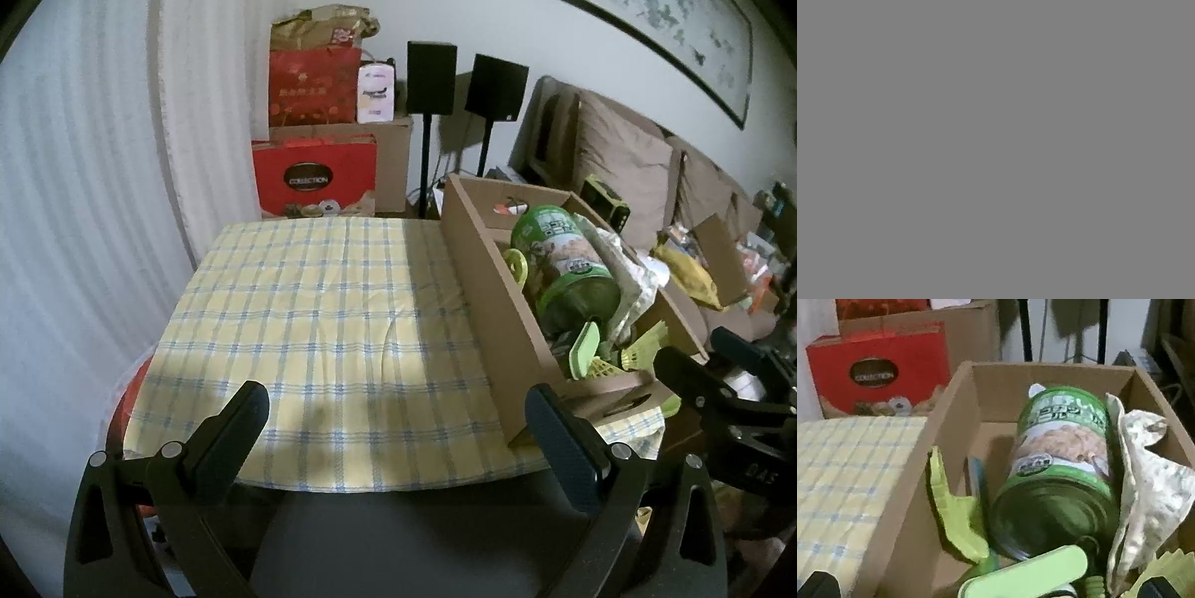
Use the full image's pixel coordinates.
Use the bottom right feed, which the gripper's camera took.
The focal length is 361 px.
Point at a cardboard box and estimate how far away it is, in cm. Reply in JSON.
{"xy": [905, 493], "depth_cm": 25.1}
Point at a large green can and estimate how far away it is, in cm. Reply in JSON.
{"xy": [1057, 475], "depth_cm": 24.1}
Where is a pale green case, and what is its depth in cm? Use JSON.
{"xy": [1025, 580], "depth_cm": 23.2}
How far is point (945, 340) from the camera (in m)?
0.764
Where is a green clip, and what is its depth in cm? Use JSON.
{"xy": [955, 516], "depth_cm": 30.3}
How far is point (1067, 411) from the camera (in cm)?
30.9
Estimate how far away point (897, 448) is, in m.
0.467
